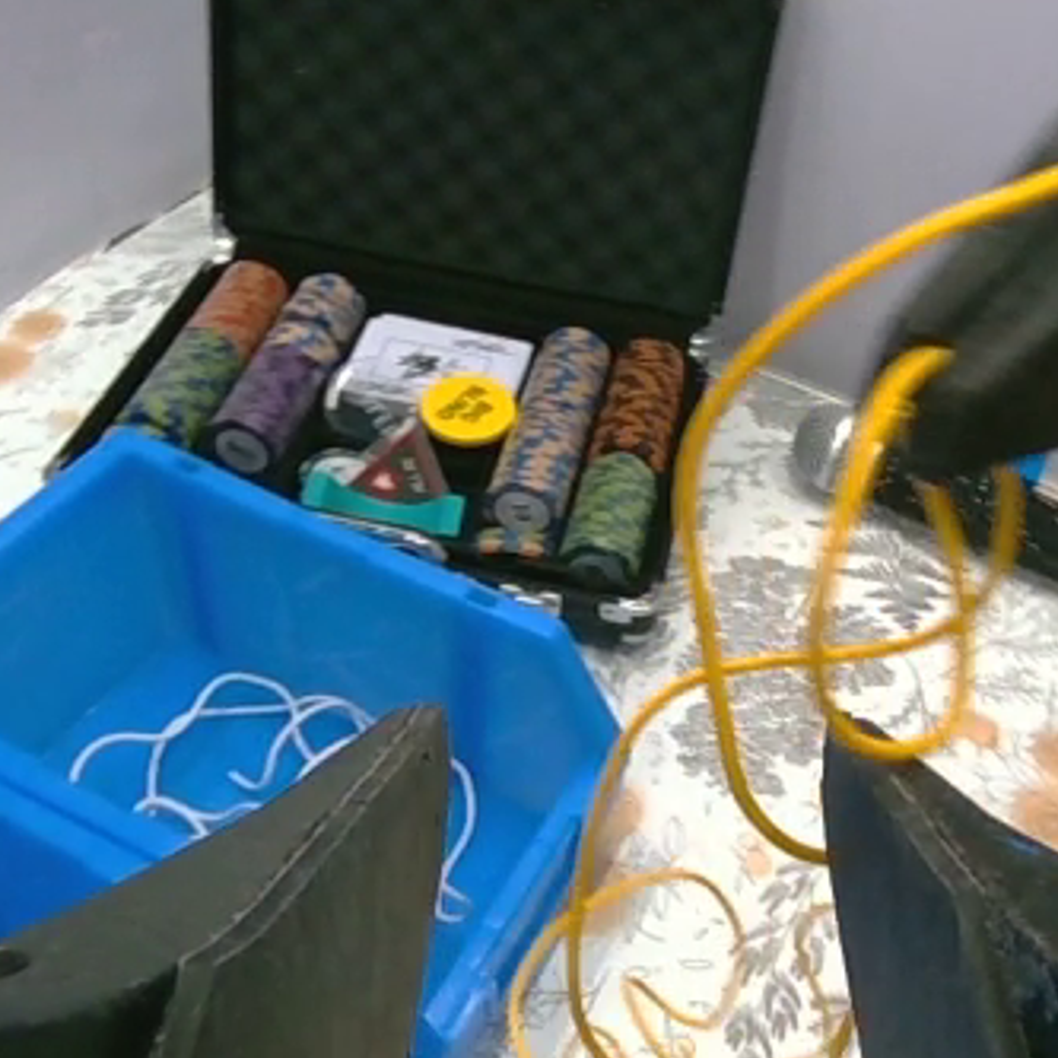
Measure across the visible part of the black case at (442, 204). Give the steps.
Physical size ≈ 29.7 cm
Edges: (215, 159), (730, 261)
Size in the image = √((730 − 215)² + (261 − 159)²) = 525 px
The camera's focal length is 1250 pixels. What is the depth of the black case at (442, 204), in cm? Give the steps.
Depth = focal length × physical size ÷ size in the image = 1250 × 29.7 ÷ 525 = 70.7 cm
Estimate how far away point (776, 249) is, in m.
0.77
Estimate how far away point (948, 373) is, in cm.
11.6
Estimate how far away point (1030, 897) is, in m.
0.09
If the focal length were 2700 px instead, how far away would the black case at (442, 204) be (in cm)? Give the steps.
Depth = focal length × physical size ÷ size in the image = 2700 × 29.7 ÷ 525 = 152.7 cm
